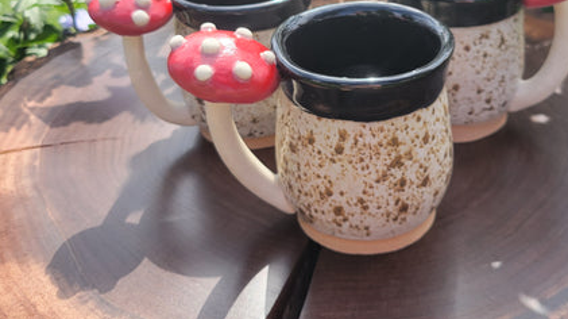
Would you mind estimating how wide the ceramic mug at [339, 119] is, in cm? Spell it out.
fourteen centimetres
What's the biggest dimension of the red mushroom cap at [223, 65], in cm? Spell it out.
five centimetres
Which is further off, the curved mug handle at [564, 2] or the ceramic mug at [339, 119]?
the curved mug handle
dist the curved mug handle at [564, 2] to the mug foot rim at [367, 243], in cm? Spell it out.
nineteen centimetres
The mug foot rim at [367, 243], length end to end, in cm? Spell it out.
six centimetres
